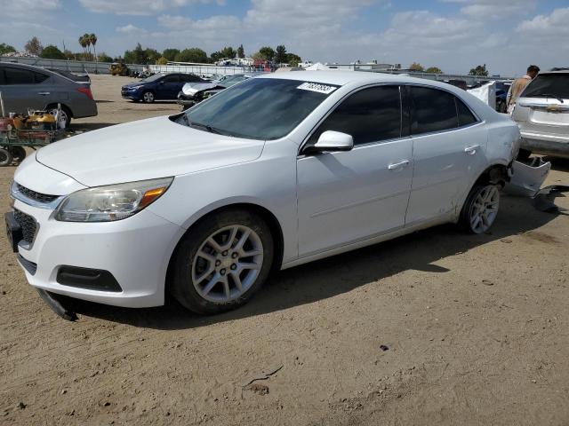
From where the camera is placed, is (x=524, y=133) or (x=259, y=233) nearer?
(x=259, y=233)

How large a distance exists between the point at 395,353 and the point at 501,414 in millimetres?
693

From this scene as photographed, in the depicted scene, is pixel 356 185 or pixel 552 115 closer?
pixel 356 185

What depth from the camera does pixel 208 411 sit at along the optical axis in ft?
8.34

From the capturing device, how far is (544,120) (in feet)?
27.9

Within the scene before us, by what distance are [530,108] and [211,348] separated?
7814 millimetres

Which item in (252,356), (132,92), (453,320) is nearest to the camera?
(252,356)

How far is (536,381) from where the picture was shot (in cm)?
297

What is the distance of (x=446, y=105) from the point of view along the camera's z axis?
4766 millimetres

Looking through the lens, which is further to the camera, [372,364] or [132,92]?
[132,92]

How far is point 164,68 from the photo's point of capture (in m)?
56.3

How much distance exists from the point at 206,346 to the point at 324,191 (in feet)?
4.53

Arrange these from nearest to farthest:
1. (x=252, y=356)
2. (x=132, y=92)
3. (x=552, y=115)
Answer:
(x=252, y=356) → (x=552, y=115) → (x=132, y=92)

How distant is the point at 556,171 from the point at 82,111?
1011 cm

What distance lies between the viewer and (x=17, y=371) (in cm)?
276

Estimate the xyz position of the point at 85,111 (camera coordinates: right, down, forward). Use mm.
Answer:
(-4642, -2378, 11727)

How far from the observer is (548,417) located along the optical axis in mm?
2678

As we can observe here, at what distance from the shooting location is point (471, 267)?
4.57m

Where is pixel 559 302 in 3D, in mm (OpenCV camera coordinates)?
(2195, 713, 4004)

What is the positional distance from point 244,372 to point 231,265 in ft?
2.57

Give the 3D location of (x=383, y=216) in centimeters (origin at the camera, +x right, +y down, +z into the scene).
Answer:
(83, 3, 420)

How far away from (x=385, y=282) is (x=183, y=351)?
1.83m

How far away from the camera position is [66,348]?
118 inches
